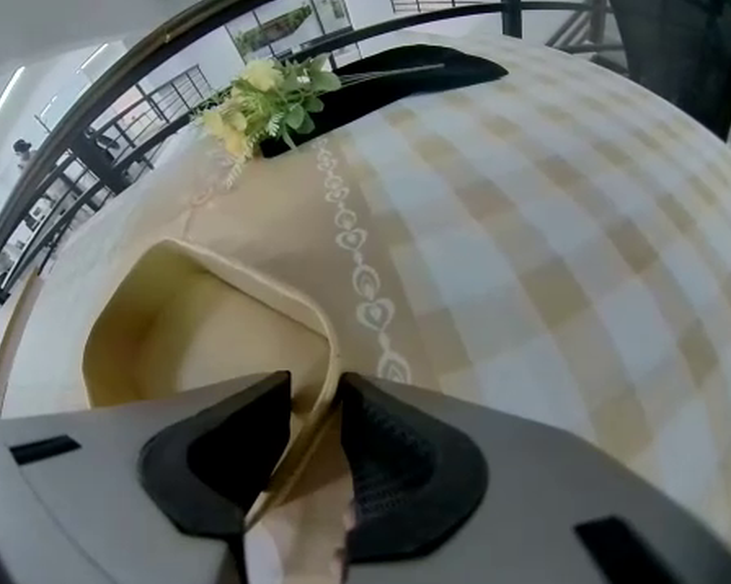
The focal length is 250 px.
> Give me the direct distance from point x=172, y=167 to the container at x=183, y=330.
About 403mm
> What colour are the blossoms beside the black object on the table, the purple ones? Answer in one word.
Yellow
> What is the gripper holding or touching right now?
It is gripping the rim of an open yellowish container.
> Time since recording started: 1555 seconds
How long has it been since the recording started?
1555 seconds
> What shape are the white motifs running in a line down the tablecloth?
Mostly heart shapes
